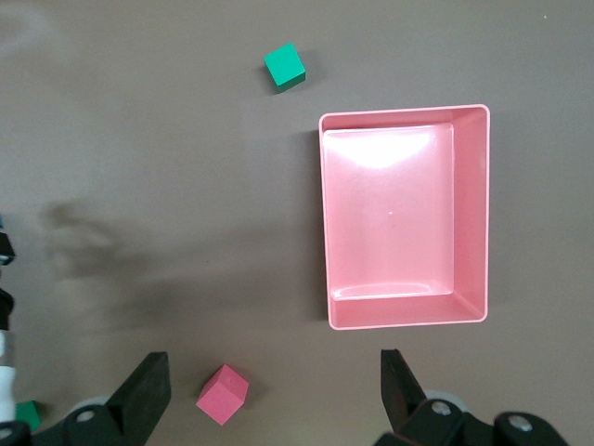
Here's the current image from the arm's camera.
Give the along-axis distance from the fingertip plane to the pink bin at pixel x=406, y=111. In centimeters, please. Digits only. 36.6
Q: in the gripper's frame, how should the end effector translate to align with the pink bin? In centimeters, please. Digits only. Use signs: + is right and down. [16.6, -17.8]
